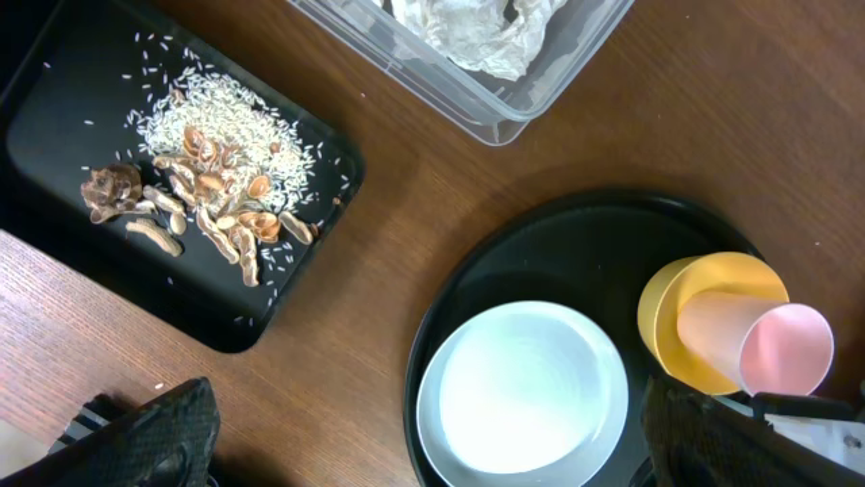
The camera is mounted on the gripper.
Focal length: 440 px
how wide would u say the pink cup is
In cm, please. Just the number. -> 6.8
